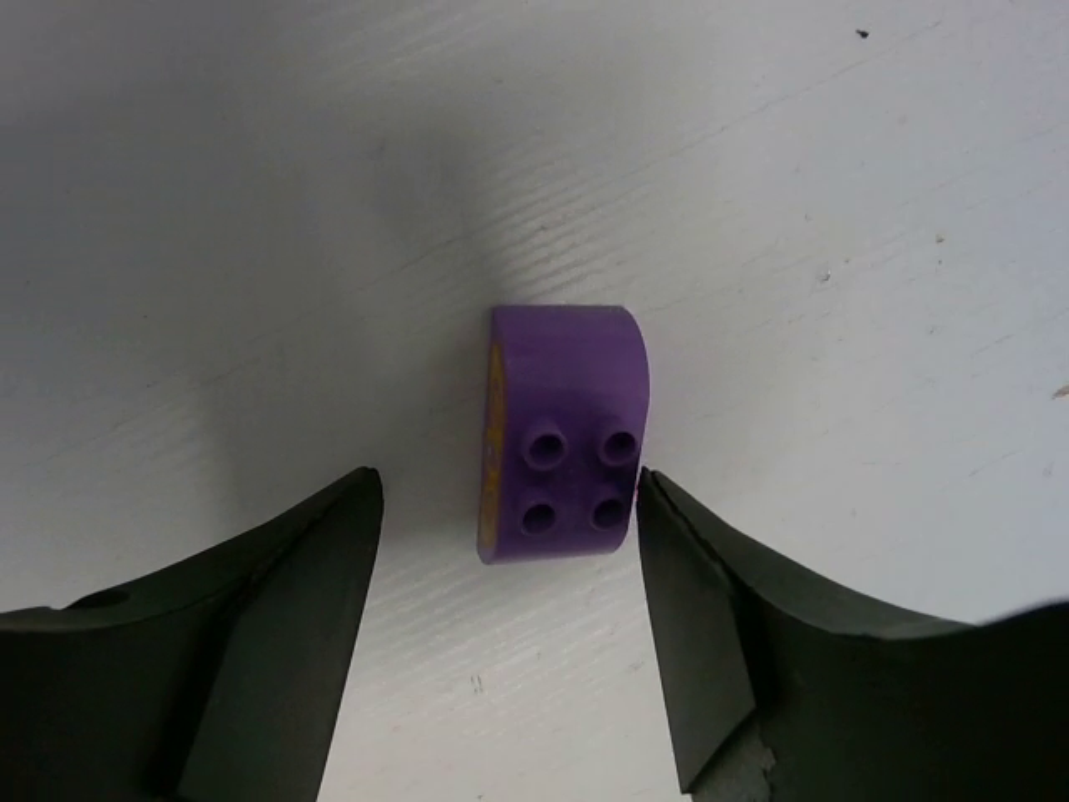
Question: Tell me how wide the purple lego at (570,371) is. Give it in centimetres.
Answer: approx. 3.3 centimetres

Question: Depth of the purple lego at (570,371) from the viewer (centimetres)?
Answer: approx. 12.9 centimetres

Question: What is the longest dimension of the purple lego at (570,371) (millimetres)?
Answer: approx. 54 millimetres

